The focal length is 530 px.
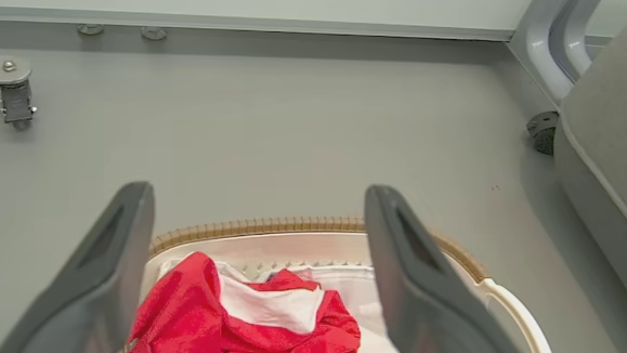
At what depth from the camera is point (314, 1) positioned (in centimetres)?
73.6

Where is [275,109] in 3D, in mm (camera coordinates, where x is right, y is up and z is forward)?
(-51, 94, 736)

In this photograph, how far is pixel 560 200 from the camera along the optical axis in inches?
29.20

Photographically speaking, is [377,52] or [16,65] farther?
[377,52]

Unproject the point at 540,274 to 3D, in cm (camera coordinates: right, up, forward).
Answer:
(26.2, -11.3, 64.9)

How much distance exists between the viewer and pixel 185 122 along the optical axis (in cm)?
67.9

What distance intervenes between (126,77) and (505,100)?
0.577 meters

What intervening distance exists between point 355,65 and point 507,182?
283 mm

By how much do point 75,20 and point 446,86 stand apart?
558 mm

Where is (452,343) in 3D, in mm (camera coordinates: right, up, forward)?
(19, -23, 74)

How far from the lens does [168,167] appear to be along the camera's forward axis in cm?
62.2

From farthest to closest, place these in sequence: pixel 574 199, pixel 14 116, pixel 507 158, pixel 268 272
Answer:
pixel 507 158
pixel 574 199
pixel 14 116
pixel 268 272

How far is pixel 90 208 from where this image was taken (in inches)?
22.00

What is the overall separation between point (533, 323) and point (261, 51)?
1.873 ft

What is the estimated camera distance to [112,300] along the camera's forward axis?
3.11 inches

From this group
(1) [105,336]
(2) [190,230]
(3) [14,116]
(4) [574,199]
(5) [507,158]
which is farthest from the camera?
(5) [507,158]

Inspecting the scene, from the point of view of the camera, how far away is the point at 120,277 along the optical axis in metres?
0.082

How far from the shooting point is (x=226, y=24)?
727 mm

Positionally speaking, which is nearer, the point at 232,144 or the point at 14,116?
the point at 14,116

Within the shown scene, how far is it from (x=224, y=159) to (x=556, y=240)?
1.378 ft

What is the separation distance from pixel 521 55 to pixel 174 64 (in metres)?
0.526

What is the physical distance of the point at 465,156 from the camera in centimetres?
75.8

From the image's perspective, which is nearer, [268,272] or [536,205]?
[268,272]
